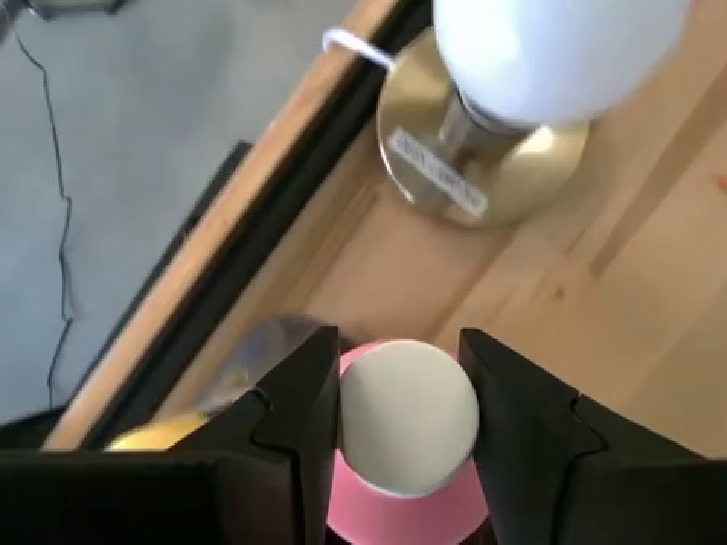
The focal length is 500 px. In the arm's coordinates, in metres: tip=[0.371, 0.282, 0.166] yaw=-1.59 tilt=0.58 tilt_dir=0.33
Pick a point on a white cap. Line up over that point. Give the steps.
White cap: pixel (398, 416)
Spot straight below the gripper: (402, 360)
Error right in the image ~ 0.001 m
Error up in the image ~ -0.010 m
Image right, in the arm's axes = (cos(yaw), sin(yaw)) = (cos(-1.59), sin(-1.59)) = (-0.019, -1.000)
Image up, in the arm's axes = (-sin(yaw), cos(yaw)) = (1.000, -0.019)
Move = error right * image right + error up * image up = 0.001 * (-0.019, -1.000) + (-0.010) * (1.000, -0.019) = (-0.010, -0.001) m
New position = tip + move = (0.371, 0.282) + (-0.010, -0.001) = (0.361, 0.281) m
Length of the move = sqrt((-0.010)**2 + (-0.001)**2) = 0.010 m
Already lined up (within 0.02 m)? 0.010 < 0.02, so yes
